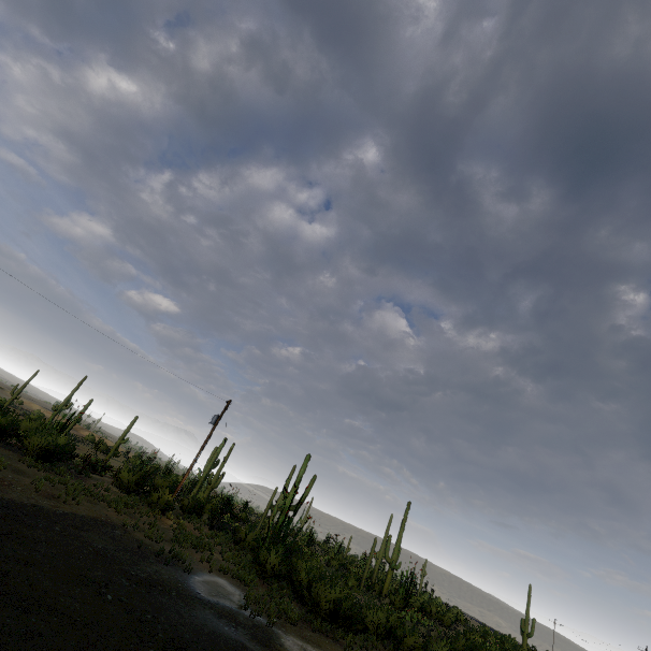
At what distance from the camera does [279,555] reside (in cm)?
1889

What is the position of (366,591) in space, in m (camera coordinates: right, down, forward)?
(4.35, 27.74, 35.75)

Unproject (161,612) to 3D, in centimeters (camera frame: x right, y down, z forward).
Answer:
(-395, 696, 838)

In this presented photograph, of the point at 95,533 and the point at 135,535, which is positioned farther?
the point at 135,535

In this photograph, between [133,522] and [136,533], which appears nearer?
[136,533]

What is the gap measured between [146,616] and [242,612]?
16.2ft

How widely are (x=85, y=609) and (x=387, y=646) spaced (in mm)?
17439

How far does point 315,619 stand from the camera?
1445 cm

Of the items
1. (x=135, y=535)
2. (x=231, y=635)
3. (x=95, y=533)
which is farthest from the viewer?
(x=135, y=535)

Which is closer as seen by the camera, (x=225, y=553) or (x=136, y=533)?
(x=136, y=533)

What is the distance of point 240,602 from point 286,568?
6.56 metres

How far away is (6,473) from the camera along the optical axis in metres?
14.0

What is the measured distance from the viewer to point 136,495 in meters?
22.2

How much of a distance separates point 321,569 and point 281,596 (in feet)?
13.1

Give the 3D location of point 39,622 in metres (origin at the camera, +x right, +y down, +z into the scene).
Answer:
(-4.66, 4.86, 5.70)

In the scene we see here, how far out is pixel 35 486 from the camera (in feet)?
46.0

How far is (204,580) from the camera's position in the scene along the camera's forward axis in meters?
13.1

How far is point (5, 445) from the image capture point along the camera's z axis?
752 inches

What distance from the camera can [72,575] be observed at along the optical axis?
7974 mm

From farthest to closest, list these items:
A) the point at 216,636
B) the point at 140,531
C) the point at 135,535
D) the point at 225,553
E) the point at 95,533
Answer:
the point at 225,553 → the point at 140,531 → the point at 135,535 → the point at 95,533 → the point at 216,636

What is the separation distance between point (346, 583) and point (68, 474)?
2721cm

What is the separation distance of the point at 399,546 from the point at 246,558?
932 inches

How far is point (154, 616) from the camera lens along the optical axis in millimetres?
7975
